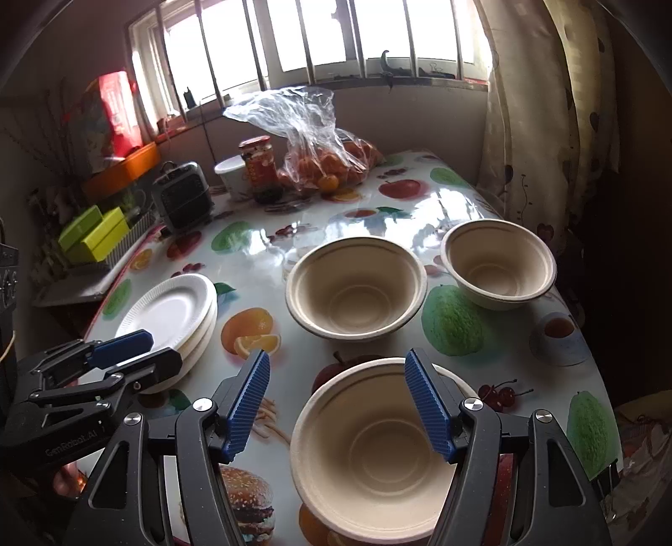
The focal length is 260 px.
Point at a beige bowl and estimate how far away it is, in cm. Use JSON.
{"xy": [355, 289], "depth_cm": 28.9}
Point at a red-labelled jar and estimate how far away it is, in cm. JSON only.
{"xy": [257, 156], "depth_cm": 43.4}
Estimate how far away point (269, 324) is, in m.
0.28
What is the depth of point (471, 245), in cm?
27.5
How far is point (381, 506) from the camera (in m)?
0.13
